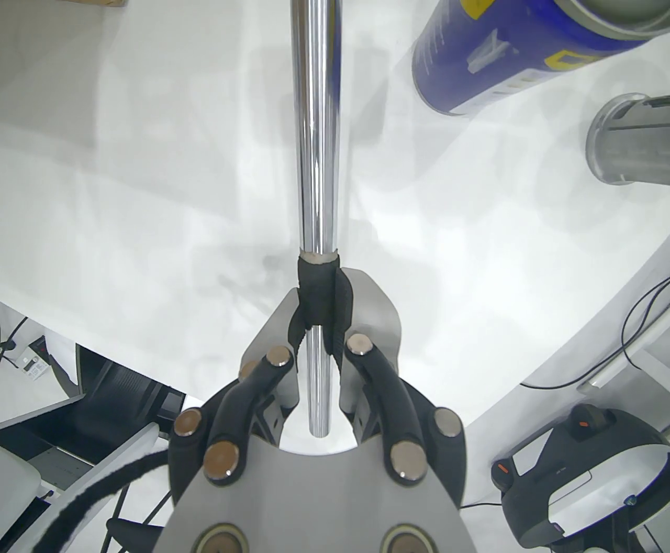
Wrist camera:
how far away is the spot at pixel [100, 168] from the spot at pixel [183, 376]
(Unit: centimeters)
about 17.0 cm
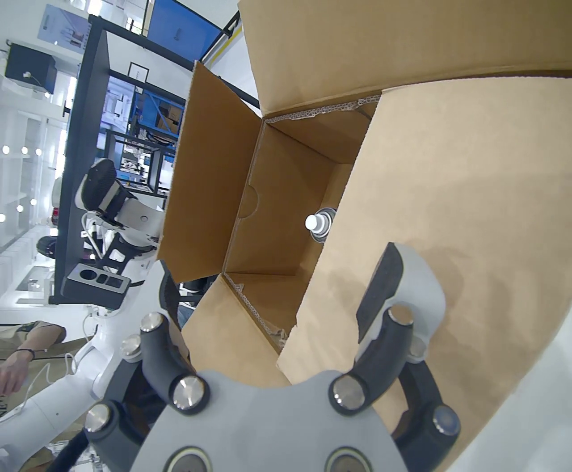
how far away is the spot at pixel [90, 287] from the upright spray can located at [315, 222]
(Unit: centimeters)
about 26.7 cm
